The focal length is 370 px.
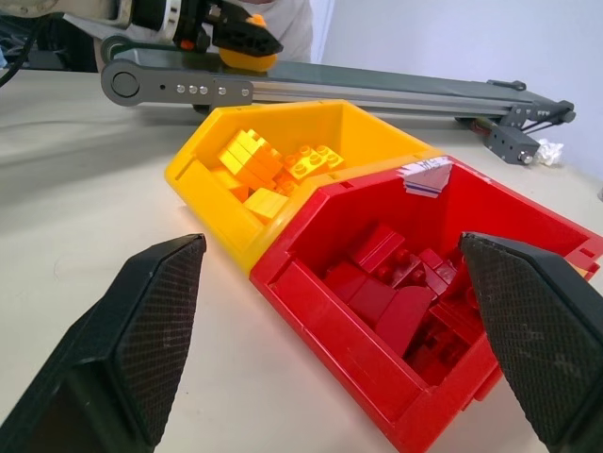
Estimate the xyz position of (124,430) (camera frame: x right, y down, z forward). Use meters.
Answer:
(-0.029, 0.035, 0.063)

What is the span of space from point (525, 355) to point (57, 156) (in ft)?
1.207

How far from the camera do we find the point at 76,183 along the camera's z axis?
0.294 metres

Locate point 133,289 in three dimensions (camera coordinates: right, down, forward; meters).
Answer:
(-0.030, 0.012, 0.068)

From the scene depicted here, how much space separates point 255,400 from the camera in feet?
0.572

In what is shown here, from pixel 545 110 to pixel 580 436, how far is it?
2.410 feet

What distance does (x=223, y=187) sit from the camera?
9.71 inches

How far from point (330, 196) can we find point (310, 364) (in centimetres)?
9.0

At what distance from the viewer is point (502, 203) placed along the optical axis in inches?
9.85

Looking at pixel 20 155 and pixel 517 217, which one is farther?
pixel 20 155

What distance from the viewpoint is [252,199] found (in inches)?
10.02

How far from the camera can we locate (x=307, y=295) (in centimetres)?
19.2

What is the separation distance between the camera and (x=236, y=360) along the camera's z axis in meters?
0.188

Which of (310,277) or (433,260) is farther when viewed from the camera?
(433,260)

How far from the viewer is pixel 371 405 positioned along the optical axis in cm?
15.9

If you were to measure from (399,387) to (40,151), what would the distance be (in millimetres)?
345

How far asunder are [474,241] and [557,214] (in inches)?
7.33

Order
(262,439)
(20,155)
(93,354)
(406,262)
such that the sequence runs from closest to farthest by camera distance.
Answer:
(93,354) < (262,439) < (406,262) < (20,155)

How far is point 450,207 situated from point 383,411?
0.173 m

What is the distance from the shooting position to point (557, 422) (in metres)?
0.066

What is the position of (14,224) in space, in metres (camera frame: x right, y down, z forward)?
(-0.186, -0.001, 0.245)

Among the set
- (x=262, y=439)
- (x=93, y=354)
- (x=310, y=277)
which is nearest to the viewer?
(x=93, y=354)
